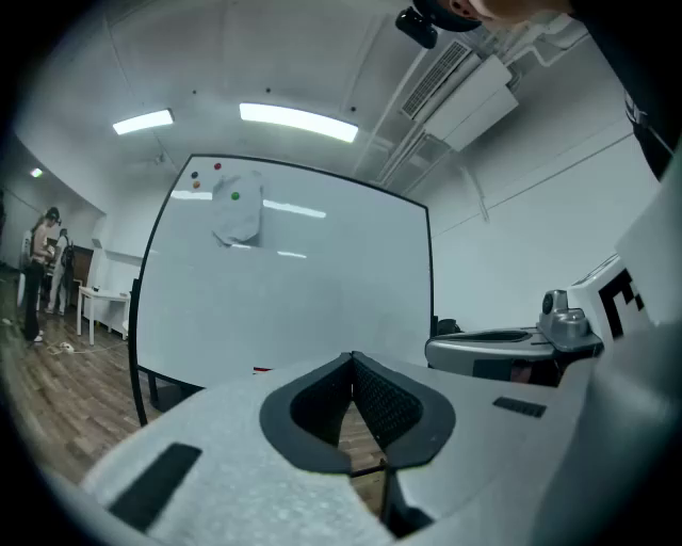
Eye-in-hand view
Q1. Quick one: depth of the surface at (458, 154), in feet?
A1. ~4.5 feet.

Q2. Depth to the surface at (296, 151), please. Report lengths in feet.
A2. ~6.2 feet.

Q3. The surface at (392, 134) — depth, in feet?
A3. ~4.8 feet.

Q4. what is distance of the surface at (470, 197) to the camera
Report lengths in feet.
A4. ~4.3 feet.

